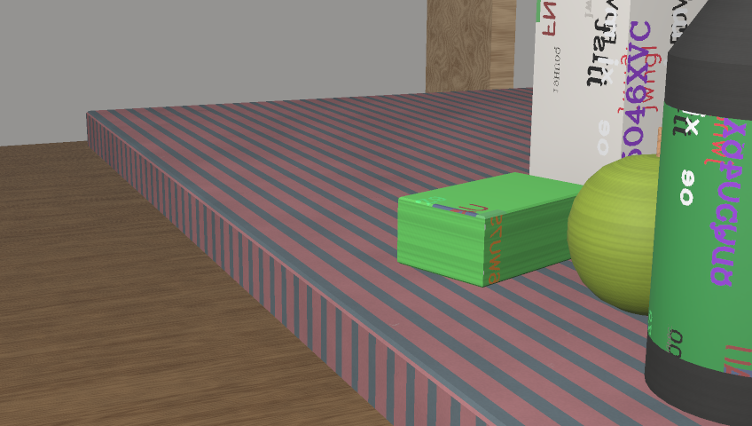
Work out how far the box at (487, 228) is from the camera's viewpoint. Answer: 0.40m
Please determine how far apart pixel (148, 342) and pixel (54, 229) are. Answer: 1.03m
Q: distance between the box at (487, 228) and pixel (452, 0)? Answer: 2.55m
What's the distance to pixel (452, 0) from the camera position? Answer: 2.89m
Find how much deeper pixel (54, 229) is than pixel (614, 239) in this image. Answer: 2.79m
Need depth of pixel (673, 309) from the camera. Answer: 0.30m
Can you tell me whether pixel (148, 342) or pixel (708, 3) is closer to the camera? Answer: pixel (708, 3)
